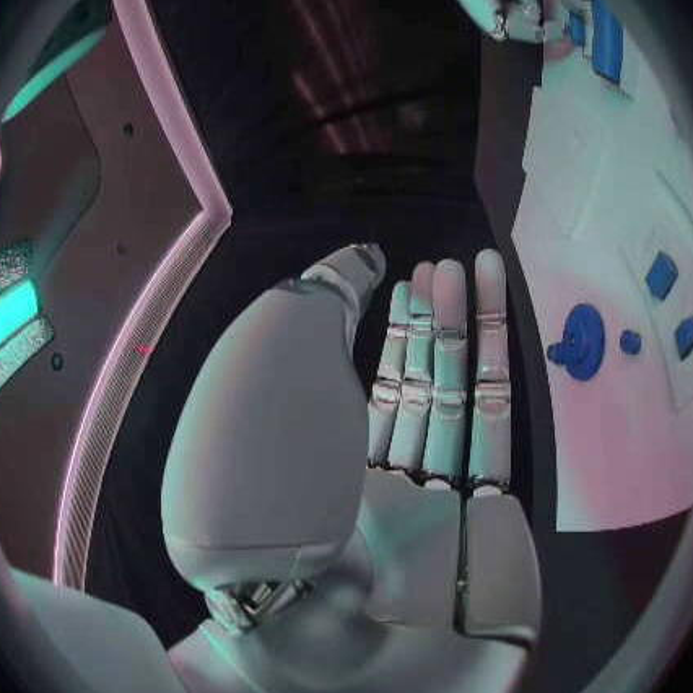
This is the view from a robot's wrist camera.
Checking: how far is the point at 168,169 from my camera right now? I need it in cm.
98.6 cm.

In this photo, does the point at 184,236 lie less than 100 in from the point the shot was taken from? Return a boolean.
True

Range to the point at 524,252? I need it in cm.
27.9 cm.

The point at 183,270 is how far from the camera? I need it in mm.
1195 mm.

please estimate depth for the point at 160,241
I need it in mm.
1063 mm.

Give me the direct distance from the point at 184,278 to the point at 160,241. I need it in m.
0.274 m.

